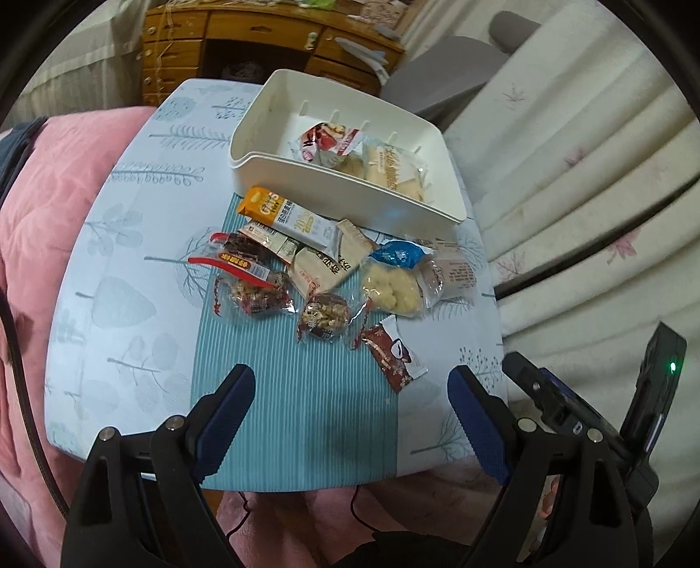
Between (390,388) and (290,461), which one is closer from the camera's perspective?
(290,461)

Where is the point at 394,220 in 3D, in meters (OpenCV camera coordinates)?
(0.061, -0.101, 0.348)

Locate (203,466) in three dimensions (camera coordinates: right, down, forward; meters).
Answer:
(-0.045, 0.052, 0.062)

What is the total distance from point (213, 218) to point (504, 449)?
0.343 m

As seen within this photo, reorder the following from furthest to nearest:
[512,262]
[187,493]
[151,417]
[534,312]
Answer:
[512,262] → [534,312] → [151,417] → [187,493]

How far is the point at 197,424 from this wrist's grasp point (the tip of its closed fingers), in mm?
78

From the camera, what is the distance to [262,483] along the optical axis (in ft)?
0.707

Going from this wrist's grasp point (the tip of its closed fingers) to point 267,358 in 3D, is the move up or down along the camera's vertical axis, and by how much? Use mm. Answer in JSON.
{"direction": "down", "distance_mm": 29}

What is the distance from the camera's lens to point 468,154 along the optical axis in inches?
21.77

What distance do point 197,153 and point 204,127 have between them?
0.070 m

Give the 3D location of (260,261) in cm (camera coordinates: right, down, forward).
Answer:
(-9.1, -3.6, 26.6)

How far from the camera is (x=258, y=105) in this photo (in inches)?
11.68

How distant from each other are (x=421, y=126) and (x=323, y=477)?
1.890 feet

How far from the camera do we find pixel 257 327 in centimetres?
27.2

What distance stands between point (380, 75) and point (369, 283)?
40.21 inches

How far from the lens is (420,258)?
0.322 meters

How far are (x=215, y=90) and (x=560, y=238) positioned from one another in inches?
26.74

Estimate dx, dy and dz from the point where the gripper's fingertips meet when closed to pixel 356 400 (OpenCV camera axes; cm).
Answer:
(0.9, 8.3, 15.7)

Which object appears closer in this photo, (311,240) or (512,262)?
(311,240)

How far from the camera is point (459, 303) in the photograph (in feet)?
1.327

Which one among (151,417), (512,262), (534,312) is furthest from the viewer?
(512,262)

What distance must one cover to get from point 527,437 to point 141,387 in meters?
0.301

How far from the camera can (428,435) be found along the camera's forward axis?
30.7cm

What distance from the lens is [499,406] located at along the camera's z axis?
3.08 inches

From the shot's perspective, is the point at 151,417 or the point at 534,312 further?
the point at 534,312

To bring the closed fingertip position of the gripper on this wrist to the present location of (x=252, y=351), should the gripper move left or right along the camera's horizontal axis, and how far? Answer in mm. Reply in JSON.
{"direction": "left", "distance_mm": 99}

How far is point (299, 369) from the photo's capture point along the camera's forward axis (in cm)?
27.5
